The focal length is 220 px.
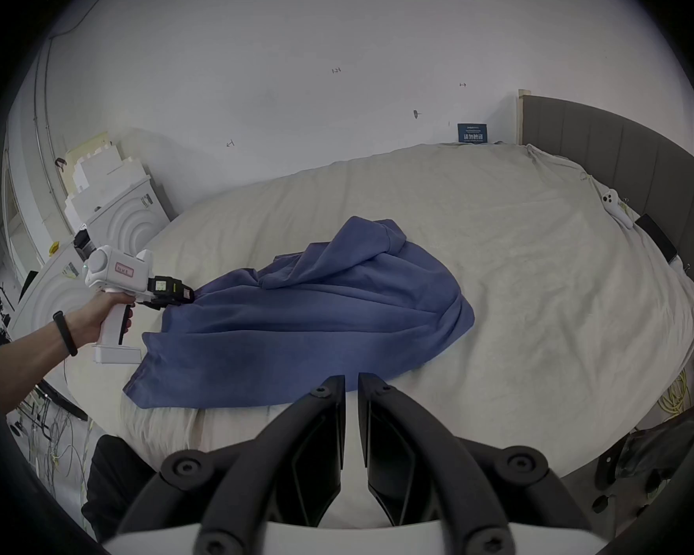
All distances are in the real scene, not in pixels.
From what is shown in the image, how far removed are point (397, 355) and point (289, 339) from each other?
0.124 metres

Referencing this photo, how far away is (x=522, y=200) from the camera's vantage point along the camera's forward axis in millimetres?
409

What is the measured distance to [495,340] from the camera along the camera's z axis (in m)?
0.218

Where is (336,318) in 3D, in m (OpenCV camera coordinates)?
(-0.012, 0.048, 0.257)

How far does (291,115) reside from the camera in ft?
2.981

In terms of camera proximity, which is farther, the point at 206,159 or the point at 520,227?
the point at 206,159

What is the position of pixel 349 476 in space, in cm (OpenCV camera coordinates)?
(0.1, 19.0, 15.7)

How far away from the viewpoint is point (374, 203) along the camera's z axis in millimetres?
518

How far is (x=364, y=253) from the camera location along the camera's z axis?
1.017 feet

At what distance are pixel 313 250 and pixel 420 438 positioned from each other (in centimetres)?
30.4

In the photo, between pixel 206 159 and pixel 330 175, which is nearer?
pixel 330 175

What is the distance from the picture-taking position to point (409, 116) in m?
0.894

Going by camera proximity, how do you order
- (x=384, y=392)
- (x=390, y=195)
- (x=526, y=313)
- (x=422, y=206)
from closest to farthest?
(x=384, y=392), (x=526, y=313), (x=422, y=206), (x=390, y=195)

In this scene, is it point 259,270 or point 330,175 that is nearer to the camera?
point 259,270

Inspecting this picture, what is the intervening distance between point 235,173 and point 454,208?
46.82 inches

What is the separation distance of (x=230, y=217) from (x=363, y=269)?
24.38 inches

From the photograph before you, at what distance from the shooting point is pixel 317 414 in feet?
0.236

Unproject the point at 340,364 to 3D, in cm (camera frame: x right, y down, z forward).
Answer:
(-0.8, 9.2, 22.6)

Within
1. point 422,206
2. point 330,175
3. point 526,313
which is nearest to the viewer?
point 526,313

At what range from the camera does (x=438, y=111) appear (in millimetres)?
857

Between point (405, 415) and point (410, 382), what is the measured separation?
0.540 ft

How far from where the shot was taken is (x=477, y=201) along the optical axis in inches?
17.31

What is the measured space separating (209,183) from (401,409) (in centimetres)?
150.6
